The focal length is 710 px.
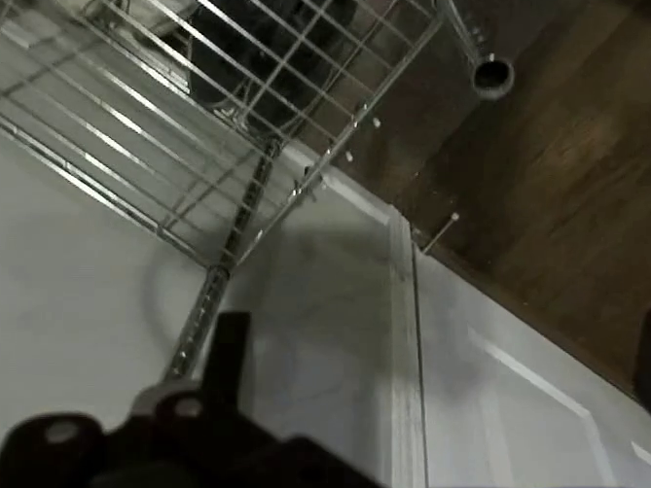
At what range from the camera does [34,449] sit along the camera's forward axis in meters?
0.10

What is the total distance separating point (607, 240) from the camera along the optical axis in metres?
1.37

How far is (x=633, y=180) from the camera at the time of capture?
1.31 metres

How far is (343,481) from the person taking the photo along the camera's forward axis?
0.09m
